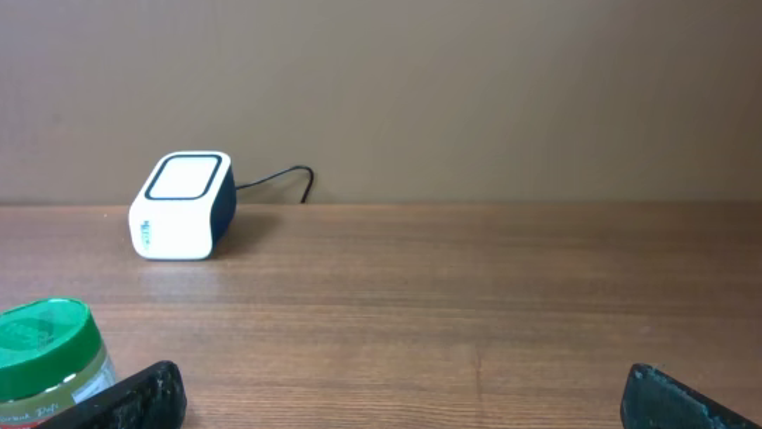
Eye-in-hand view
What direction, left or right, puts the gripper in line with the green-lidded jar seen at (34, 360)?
For the green-lidded jar seen at (34, 360), it's left.
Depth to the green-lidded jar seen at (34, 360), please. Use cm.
Maybe 25.0 centimetres.
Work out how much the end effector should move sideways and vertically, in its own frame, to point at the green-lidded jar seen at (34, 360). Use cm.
You'd move 20.5 centimetres left and 10.4 centimetres down.
